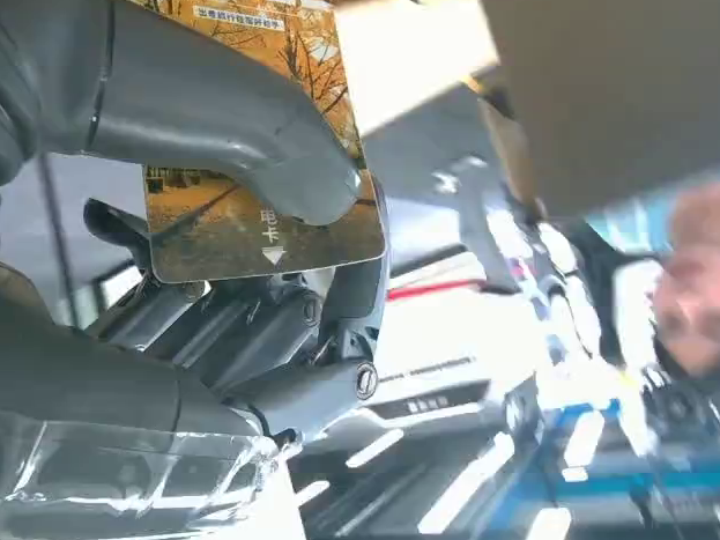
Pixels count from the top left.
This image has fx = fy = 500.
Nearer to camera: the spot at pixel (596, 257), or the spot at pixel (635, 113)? the spot at pixel (635, 113)
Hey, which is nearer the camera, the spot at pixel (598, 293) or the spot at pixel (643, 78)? the spot at pixel (643, 78)
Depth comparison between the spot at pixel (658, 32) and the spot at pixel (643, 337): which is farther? the spot at pixel (643, 337)
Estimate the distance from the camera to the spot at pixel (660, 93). approximately 29.2 cm
